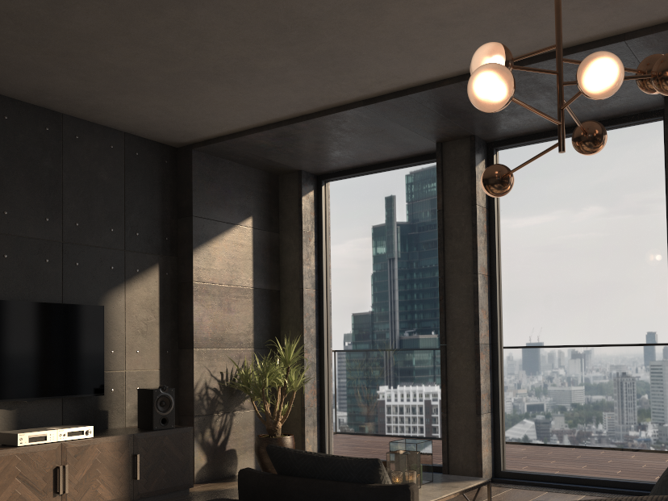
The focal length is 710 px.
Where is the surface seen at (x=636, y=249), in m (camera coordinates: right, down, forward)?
(2.40, -0.01, 5.62)

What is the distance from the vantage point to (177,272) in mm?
6583

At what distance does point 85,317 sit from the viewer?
5645 mm

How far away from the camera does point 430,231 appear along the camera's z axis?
22.1 feet

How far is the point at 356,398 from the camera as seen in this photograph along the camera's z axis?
702cm

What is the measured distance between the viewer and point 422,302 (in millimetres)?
6707

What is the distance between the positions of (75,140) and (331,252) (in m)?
2.69

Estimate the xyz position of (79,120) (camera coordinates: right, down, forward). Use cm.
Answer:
(-203, -103, 593)

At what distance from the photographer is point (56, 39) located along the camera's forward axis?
4539mm

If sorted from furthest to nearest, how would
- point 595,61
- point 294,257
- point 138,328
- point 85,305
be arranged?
point 294,257 → point 138,328 → point 85,305 → point 595,61

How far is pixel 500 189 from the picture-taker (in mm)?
4062

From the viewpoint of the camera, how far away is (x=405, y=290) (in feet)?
22.4

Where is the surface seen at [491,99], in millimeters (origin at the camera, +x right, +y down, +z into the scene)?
(620, -588, 2855)

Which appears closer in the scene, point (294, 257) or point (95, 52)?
point (95, 52)

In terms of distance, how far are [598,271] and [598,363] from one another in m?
0.75

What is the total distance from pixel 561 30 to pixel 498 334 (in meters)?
3.28

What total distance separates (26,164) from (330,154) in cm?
263

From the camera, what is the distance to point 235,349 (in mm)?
6796

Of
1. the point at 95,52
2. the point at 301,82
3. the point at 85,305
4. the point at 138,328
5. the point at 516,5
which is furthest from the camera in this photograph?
the point at 138,328

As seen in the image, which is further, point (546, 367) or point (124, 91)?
point (546, 367)

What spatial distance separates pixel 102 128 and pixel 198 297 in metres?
1.62

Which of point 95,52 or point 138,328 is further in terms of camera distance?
point 138,328

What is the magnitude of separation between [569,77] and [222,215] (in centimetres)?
337
